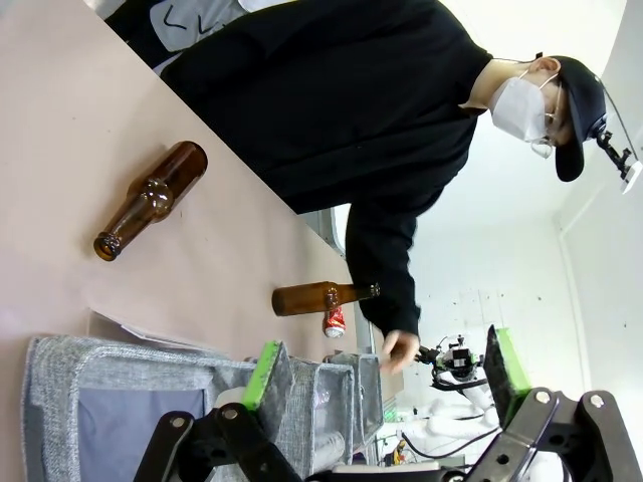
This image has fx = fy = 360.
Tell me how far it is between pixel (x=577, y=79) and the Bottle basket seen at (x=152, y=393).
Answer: About 82.4 cm, straight-line.
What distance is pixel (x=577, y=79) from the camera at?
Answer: The camera is 50.9 cm from pixel (x=577, y=79).
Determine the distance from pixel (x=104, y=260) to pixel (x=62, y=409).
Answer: Around 15.3 cm.
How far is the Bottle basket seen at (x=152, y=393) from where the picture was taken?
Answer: It's about 33.3 cm away.
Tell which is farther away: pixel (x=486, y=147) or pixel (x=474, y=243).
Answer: It's pixel (x=474, y=243).
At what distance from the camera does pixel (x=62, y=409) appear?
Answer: The camera is 17.4 cm from pixel (x=62, y=409).
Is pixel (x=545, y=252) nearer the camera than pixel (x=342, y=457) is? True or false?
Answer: false
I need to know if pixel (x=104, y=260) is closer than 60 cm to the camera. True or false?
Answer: true
